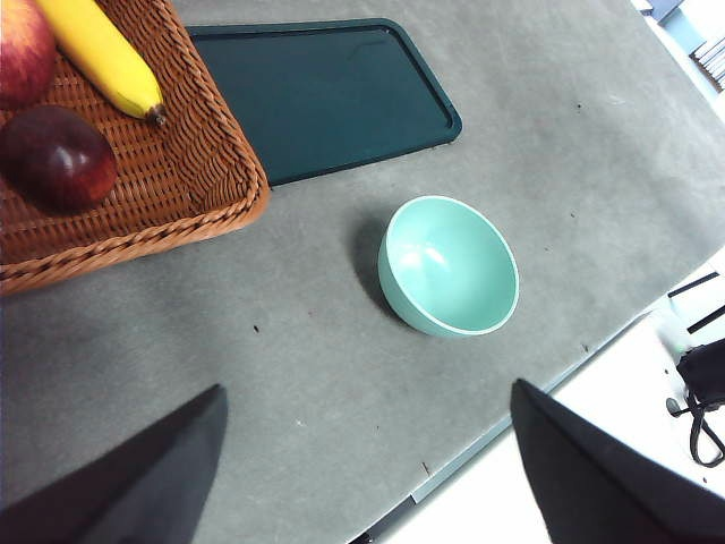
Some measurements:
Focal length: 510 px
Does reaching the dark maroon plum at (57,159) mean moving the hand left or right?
Left, as far as I can tell.
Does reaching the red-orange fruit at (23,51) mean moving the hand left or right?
Left, as far as I can tell.
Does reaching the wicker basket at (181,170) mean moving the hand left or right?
Left, as far as I can tell.
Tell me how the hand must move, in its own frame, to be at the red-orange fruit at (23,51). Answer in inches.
You'd move 8 inches to the left, 3 inches up and 9 inches forward.
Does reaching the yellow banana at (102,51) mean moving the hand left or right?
Left, as far as I can tell.
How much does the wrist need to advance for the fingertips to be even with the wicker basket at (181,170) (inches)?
The wicker basket at (181,170): 11 inches.
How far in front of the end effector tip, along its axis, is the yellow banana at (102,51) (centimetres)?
The yellow banana at (102,51): 27 centimetres.
